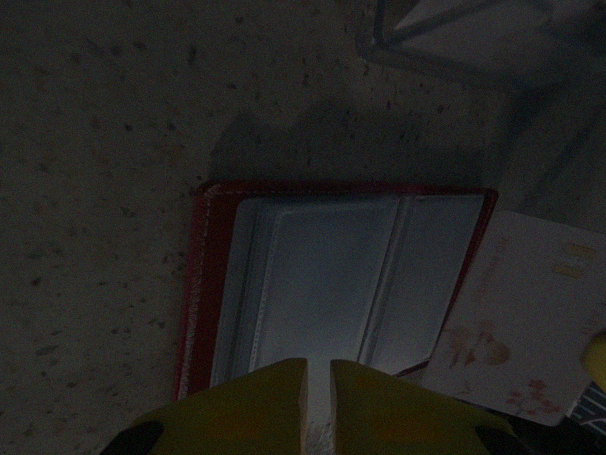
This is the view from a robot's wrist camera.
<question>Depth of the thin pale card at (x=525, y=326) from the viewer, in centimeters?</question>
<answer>14.9 cm.</answer>
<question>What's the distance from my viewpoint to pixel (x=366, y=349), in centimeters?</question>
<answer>17.3 cm.</answer>
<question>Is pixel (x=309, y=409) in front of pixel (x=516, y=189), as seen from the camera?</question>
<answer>Yes.</answer>
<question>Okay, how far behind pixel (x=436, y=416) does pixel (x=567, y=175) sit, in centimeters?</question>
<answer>20.6 cm.</answer>
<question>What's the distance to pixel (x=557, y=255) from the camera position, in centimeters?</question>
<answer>14.0 cm.</answer>
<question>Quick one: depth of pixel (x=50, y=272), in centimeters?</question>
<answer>9.9 cm.</answer>
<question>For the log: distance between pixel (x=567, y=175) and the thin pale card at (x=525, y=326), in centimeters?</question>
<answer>17.0 cm.</answer>
